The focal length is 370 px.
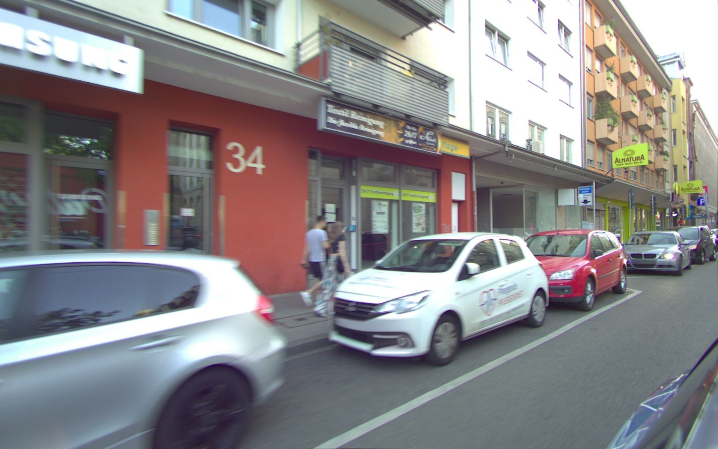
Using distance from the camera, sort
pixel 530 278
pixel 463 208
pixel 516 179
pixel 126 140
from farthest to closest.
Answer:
1. pixel 516 179
2. pixel 463 208
3. pixel 126 140
4. pixel 530 278

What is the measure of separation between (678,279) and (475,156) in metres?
6.63

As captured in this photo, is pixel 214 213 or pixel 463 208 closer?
pixel 214 213

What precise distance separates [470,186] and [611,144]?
695 inches

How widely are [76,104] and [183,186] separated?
4.05 metres

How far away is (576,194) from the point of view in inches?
710

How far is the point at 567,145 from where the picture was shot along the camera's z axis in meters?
19.9

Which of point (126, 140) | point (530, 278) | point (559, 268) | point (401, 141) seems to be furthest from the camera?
point (401, 141)

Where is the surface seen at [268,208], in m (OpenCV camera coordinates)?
(-1.80, -0.23, 7.82)

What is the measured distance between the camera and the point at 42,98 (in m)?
5.46

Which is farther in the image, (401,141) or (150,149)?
(401,141)

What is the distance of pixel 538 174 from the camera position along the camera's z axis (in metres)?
17.1

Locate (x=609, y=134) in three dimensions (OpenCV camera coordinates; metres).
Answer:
(15.38, -4.98, 22.39)

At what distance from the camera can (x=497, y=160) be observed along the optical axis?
14.6 m

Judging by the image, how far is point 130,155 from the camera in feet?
20.1

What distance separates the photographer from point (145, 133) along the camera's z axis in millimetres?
6287

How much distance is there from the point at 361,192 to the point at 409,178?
4.02 m

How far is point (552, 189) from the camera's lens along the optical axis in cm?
1877

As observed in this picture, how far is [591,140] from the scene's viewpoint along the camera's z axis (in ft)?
73.1

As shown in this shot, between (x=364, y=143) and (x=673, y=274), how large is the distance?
34.5 feet

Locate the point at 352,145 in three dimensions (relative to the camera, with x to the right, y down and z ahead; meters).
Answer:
(-0.05, -1.80, 9.35)

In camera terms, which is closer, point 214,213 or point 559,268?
point 559,268

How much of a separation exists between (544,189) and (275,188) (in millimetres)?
15916
